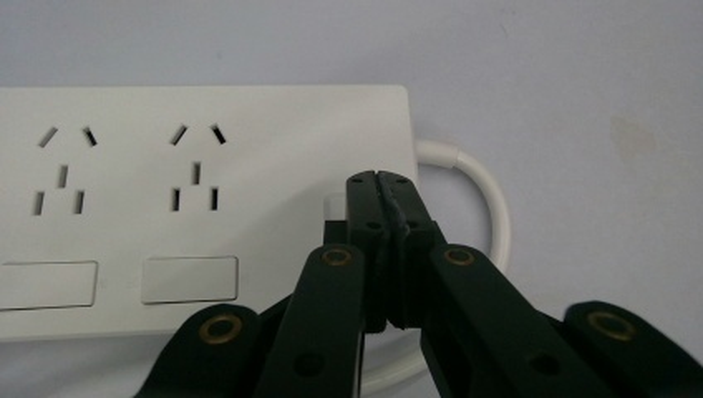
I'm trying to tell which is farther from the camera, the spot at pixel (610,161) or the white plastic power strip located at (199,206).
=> the spot at pixel (610,161)
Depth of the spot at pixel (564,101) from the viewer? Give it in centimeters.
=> 16.4 centimeters
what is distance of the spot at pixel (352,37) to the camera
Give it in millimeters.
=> 165 millimeters
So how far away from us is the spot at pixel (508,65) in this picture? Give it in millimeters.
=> 167 millimeters
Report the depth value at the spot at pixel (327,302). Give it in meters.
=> 0.063 meters
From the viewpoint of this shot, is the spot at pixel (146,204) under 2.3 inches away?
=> nope
